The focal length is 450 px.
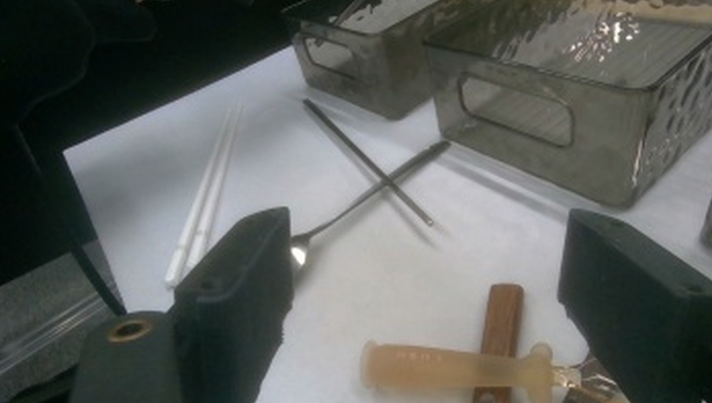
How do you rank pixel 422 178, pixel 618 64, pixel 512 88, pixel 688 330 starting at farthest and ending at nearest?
pixel 618 64, pixel 422 178, pixel 512 88, pixel 688 330

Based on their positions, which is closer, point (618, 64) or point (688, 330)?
point (688, 330)

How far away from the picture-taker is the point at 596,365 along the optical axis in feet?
0.56

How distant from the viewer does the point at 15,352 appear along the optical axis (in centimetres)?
121.4

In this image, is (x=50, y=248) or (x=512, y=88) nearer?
(x=512, y=88)

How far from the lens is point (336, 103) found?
0.43 metres

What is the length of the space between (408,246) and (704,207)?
163 mm

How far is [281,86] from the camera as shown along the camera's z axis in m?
0.49

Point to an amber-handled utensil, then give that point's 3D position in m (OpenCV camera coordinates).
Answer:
(455, 363), at (0.041, 0.066, 0.179)

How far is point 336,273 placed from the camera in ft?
0.86

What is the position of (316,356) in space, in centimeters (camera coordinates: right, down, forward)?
(-1.9, 7.7, 22.2)

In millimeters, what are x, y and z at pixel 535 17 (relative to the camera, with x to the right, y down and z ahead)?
(147, -152, 357)

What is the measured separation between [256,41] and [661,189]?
4.113 feet

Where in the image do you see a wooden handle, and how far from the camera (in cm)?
[500, 320], 19.8 cm

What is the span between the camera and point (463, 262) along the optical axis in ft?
0.80

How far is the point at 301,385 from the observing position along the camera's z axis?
21.2cm

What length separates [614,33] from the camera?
396mm

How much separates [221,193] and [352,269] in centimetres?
15.0

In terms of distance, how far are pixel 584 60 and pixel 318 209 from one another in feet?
0.87
